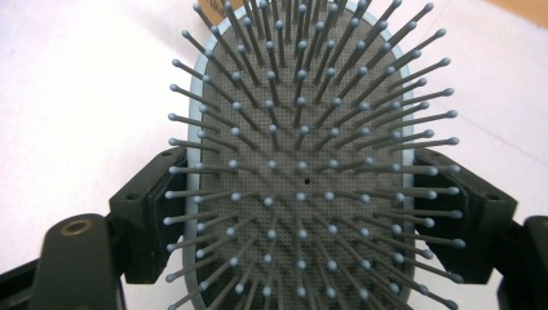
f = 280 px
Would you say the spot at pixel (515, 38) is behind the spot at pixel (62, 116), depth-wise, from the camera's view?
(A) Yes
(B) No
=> (A) Yes
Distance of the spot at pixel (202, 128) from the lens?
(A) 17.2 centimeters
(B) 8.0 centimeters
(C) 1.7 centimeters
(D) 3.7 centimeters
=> (B) 8.0 centimeters
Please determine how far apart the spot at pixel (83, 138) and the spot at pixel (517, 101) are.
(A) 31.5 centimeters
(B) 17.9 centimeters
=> (A) 31.5 centimeters
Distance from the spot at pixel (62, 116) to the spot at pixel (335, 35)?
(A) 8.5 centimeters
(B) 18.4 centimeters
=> (B) 18.4 centimeters
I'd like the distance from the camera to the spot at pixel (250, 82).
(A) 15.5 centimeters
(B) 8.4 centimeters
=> (B) 8.4 centimeters
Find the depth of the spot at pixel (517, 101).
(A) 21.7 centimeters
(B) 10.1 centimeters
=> (A) 21.7 centimeters
